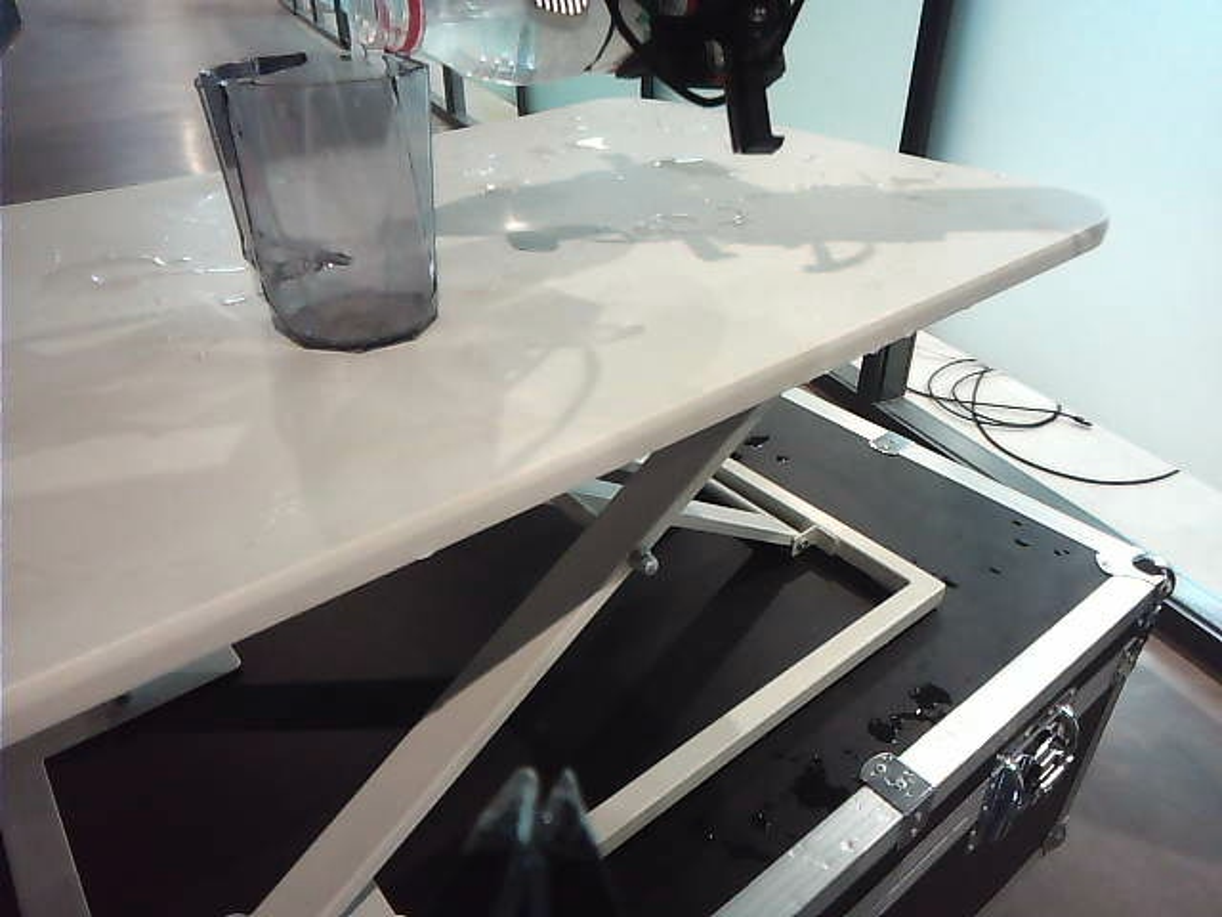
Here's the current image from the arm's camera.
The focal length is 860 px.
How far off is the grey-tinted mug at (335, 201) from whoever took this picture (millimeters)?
~325 millimeters.
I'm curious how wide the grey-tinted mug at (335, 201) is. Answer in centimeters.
~7.5 centimeters.
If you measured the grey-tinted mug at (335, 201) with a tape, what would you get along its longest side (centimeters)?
~11.3 centimeters.
